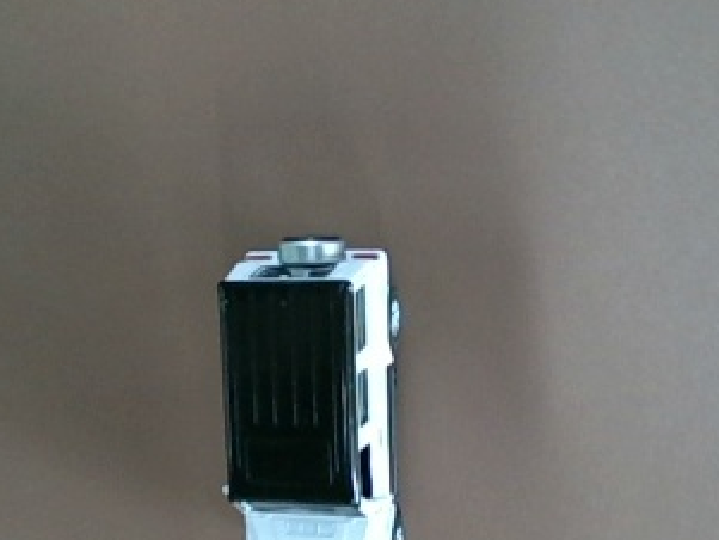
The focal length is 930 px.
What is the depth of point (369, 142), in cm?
31.5
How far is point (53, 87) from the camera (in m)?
0.339
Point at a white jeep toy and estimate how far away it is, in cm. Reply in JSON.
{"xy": [306, 307], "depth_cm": 27.4}
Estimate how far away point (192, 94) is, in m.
0.327
